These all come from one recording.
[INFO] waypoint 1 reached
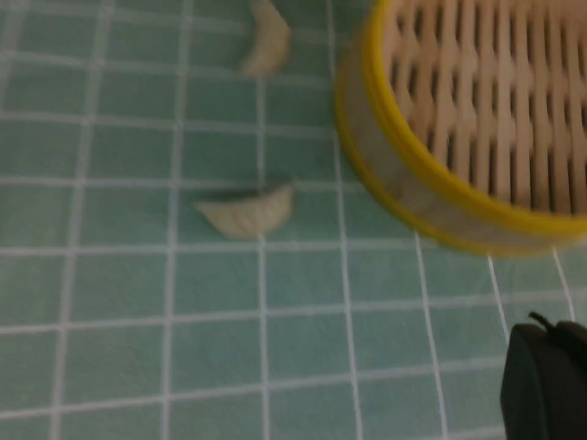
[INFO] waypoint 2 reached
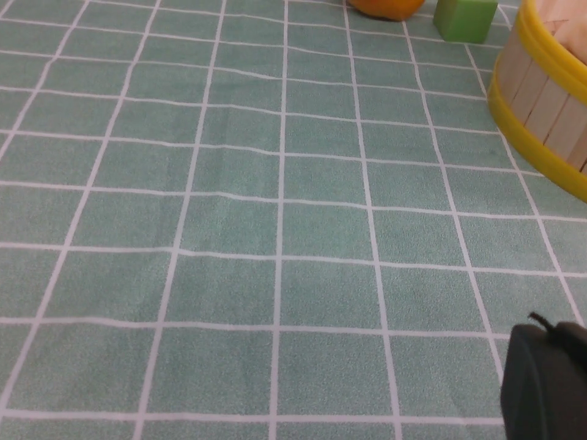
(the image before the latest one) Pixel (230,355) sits 29.6 centimeters from the camera.
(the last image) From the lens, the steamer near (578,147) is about 31.3 centimeters away.
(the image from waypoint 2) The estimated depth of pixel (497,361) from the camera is 24.2 centimeters.
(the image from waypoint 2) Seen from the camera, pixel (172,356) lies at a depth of 22.9 centimeters.
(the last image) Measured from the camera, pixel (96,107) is 33.5 centimeters away.
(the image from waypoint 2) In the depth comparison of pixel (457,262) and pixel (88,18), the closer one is pixel (457,262).
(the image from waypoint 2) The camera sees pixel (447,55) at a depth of 42.9 centimeters.
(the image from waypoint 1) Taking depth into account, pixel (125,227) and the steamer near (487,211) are 19.9 centimeters apart.
